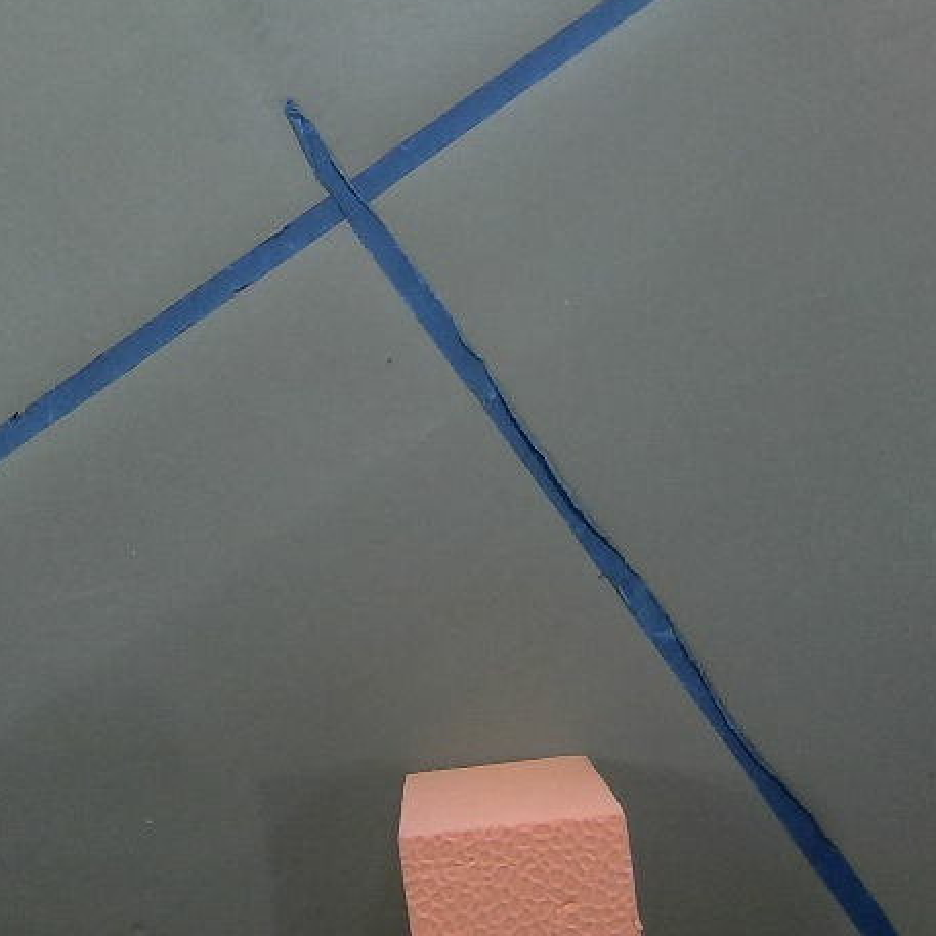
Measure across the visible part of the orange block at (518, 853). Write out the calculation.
Physical size: about 5.8 cm
Opposite edges: (404, 866), (628, 842)
Size in pixels = sqrt((628 - 404)^2 + (866 - 842)^2) = 225 px
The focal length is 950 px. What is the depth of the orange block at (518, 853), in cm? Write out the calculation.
Depth = focal length * physical size / size in pixels = 950 * 5.8 / 225 = 24.5 cm
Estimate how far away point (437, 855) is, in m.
0.247
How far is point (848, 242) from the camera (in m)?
0.317
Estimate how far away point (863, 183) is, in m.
0.318
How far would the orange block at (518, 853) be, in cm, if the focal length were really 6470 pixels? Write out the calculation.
Depth = focal length * physical size / size in pixels = 6470 * 5.8 / 225 = 166.8 cm
